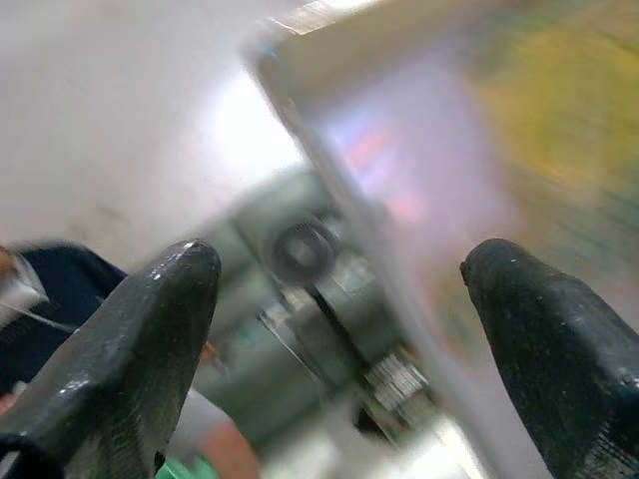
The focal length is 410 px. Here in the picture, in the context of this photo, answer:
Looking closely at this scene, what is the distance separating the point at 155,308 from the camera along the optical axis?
0.225 ft

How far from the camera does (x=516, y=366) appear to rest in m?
0.080

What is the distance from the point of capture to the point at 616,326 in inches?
2.41

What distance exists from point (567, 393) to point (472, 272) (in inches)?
1.59

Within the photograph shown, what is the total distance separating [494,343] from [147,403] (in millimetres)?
72

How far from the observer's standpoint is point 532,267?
0.078 metres

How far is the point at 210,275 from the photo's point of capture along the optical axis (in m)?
0.096

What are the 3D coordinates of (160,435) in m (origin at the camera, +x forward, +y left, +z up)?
(0.073, 0.029, -0.036)

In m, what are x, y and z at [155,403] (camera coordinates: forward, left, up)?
(0.069, 0.028, -0.029)

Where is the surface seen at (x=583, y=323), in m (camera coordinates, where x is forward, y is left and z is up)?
(0.062, -0.041, -0.014)

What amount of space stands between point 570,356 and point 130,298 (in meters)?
0.072

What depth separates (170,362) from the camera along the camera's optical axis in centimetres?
7.4

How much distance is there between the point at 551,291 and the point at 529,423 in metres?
0.027

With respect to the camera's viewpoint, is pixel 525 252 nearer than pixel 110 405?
No

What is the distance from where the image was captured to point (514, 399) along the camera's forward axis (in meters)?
0.082

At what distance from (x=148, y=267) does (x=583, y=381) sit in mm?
78

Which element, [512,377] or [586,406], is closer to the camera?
[586,406]

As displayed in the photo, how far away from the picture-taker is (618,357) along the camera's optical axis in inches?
2.21

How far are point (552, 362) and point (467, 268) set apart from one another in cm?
4.1

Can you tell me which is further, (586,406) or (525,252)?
(525,252)

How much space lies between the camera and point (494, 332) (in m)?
0.090
